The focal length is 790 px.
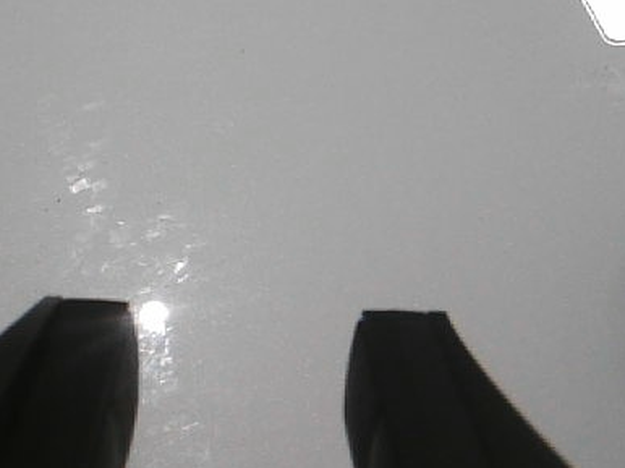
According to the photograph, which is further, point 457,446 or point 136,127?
point 136,127

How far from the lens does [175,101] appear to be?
395mm

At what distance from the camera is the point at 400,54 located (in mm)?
423

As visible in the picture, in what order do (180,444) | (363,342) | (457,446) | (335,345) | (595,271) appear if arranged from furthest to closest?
(595,271) > (335,345) > (180,444) > (363,342) > (457,446)

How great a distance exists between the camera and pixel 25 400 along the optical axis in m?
0.092

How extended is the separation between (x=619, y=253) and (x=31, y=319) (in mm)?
299

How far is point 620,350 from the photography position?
32.8 centimetres

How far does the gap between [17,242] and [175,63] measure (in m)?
0.130

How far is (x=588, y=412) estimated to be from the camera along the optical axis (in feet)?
1.023

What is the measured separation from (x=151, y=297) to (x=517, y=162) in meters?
0.182

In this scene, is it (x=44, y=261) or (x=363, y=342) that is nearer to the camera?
(x=363, y=342)

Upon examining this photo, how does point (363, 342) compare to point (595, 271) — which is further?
point (595, 271)

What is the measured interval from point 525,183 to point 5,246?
23.6 centimetres

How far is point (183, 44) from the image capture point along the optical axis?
42.0 centimetres

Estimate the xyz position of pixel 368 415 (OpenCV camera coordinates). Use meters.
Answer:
(0.007, 0.022, 0.101)

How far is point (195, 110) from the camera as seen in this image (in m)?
0.392

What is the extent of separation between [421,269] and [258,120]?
11.2cm

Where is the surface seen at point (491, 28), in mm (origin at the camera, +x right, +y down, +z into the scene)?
(97, -112, 438)

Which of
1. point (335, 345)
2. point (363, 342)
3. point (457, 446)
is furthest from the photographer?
point (335, 345)

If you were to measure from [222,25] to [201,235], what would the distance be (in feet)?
0.469

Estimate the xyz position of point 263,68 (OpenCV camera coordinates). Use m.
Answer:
(-0.026, -0.087, 0.412)

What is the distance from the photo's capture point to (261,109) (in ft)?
1.295

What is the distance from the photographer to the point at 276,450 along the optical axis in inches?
11.60
